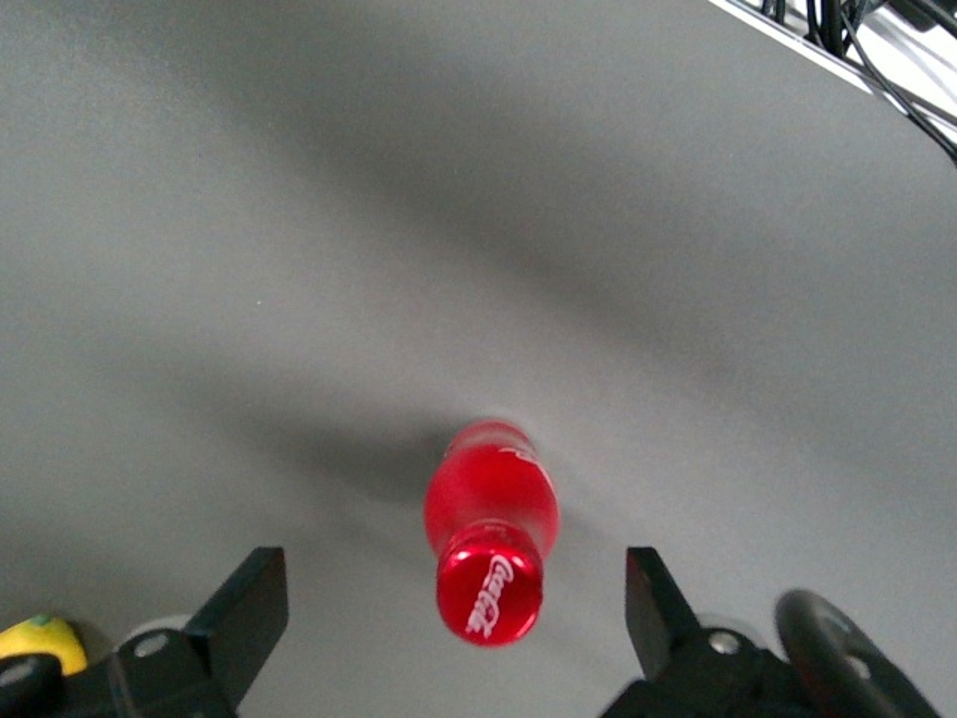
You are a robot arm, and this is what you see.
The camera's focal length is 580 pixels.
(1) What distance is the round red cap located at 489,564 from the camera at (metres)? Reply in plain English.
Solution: From where the picture was taken, the round red cap located at 489,564 is about 0.138m away.
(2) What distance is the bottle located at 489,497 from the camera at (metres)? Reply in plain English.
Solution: From where the picture was taken, the bottle located at 489,497 is about 0.178m away.
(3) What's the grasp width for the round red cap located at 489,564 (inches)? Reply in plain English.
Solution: The estimated width of the round red cap located at 489,564 is 1.0in.
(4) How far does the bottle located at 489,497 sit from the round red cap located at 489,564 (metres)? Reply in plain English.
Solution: distance from the round red cap located at 489,564 to the bottle located at 489,497 is roughly 0.041m
